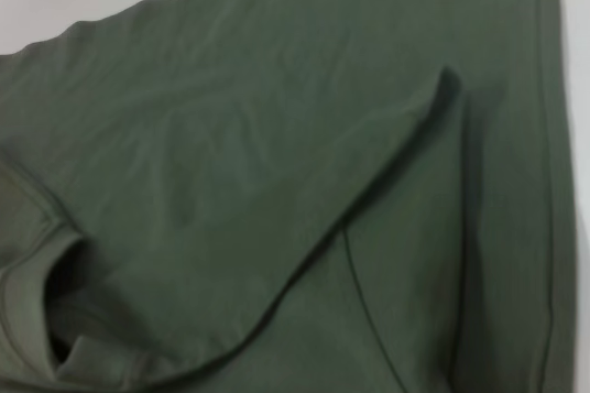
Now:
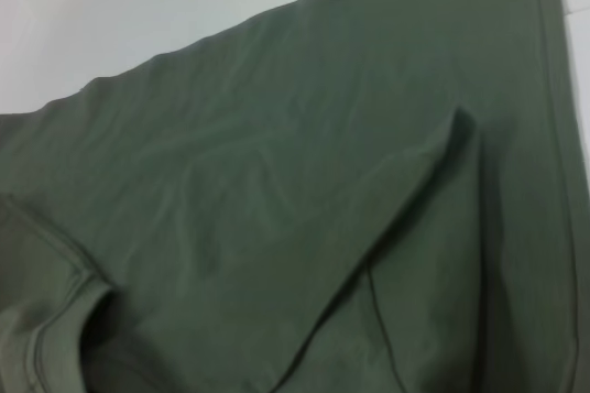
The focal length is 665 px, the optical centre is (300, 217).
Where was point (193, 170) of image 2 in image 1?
[172, 121]
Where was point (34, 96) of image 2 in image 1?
[16, 37]
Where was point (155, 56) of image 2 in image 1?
[140, 2]
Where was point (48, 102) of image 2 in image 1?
[28, 45]
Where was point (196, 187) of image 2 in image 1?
[174, 139]
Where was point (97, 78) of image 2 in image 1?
[79, 22]
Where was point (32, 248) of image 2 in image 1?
[3, 192]
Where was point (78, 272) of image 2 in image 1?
[48, 219]
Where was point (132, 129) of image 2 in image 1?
[112, 76]
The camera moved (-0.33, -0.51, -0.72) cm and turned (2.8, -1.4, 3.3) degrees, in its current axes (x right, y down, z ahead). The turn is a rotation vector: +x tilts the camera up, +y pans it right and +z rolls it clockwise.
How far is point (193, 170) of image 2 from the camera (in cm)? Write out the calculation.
Same point in image 1: (172, 121)
Lens distortion: small
Without the rotation = (172, 121) rotated by (-2.8, 1.4, -3.3) degrees = (185, 161)
Parallax in y = 161 - 170 = -9 px, too small to triangulate
Depth by eye: about 43.5 cm
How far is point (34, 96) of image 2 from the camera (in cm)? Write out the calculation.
Same point in image 1: (16, 37)
Lens distortion: small
Without the rotation = (16, 37) rotated by (-2.8, 1.4, -3.3) degrees = (29, 89)
Parallax in y = 89 - 96 = -7 px, too small to triangulate
Depth by eye: about 69.3 cm
